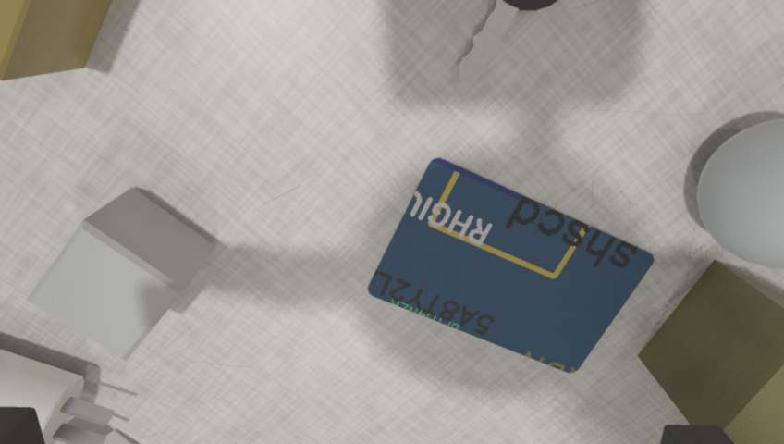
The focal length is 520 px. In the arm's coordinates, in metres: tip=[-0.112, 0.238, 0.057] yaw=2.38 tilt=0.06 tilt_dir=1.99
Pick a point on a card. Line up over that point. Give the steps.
Card: pixel (507, 268)
Where the gripper would land: (362, 239)
Error right in the image ~ 0.049 m
Error up in the image ~ -0.011 m
Image right, in the arm's axes = (cos(yaw), sin(yaw)) = (cos(2.38), sin(2.38)) = (-0.724, 0.690)
Image up, in the arm's axes = (-sin(yaw), cos(yaw)) = (-0.690, -0.724)
Move = error right * image right + error up * image up = 0.049 * (-0.724, 0.690) + (-0.011) * (-0.690, -0.724) = (-0.028, 0.042) m
New position = tip + move = (-0.112, 0.238) + (-0.028, 0.042) = (-0.140, 0.280) m
Distance to move = sqrt((-0.028)**2 + 0.042**2) = 0.050 m
Lined up before the move (within 0.02 m)? 0.050 >= 0.02, so no
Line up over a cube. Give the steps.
Cube: pixel (725, 356)
Where the gripper would land: (362, 239)
Error right in the image ~ 0.112 m
Error up in the image ~ -0.027 m
Image right, in the arm's axes = (cos(yaw), sin(yaw)) = (cos(2.38), sin(2.38)) = (-0.724, 0.690)
Image up, in the arm's axes = (-sin(yaw), cos(yaw)) = (-0.690, -0.724)
Move = error right * image right + error up * image up = 0.112 * (-0.724, 0.690) + (-0.027) * (-0.690, -0.724) = (-0.062, 0.097) m
New position = tip + move = (-0.112, 0.238) + (-0.062, 0.097) = (-0.174, 0.335) m
Distance to move = sqrt((-0.062)**2 + 0.097**2) = 0.115 m
Lined up before the move (within 0.02 m)? 0.115 >= 0.02, so no
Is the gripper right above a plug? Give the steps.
Plug: pixel (50, 399)
Where the gripper would land: (362, 239)
Error right in the image ~ -0.103 m
Error up in the image ~ -0.048 m
Image right, in the arm's axes = (cos(yaw), sin(yaw)) = (cos(2.38), sin(2.38)) = (-0.724, 0.690)
Image up, in the arm's axes = (-sin(yaw), cos(yaw)) = (-0.690, -0.724)
Move = error right * image right + error up * image up = -0.103 * (-0.724, 0.690) + (-0.048) * (-0.690, -0.724) = (0.108, -0.036) m
New position = tip + move = (-0.112, 0.238) + (0.108, -0.036) = (-0.004, 0.202) m
Distance to move = sqrt(0.108**2 + (-0.036)**2) = 0.114 m
Lined up (within 0.02 m)? 0.114 >= 0.02, so no
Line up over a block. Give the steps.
Block: pixel (121, 272)
Where the gripper would land: (362, 239)
Error right in the image ~ -0.065 m
Error up in the image ~ 0.004 m
Image right, in the arm's axes = (cos(yaw), sin(yaw)) = (cos(2.38), sin(2.38)) = (-0.724, 0.690)
Image up, in the arm's axes = (-sin(yaw), cos(yaw)) = (-0.690, -0.724)
Move = error right * image right + error up * image up = -0.065 * (-0.724, 0.690) + 0.004 * (-0.690, -0.724) = (0.044, -0.048) m
New position = tip + move = (-0.112, 0.238) + (0.044, -0.048) = (-0.068, 0.190) m
Distance to move = sqrt(0.044**2 + (-0.048)**2) = 0.065 m
Lined up before the move (within 0.02 m)? 0.065 >= 0.02, so no
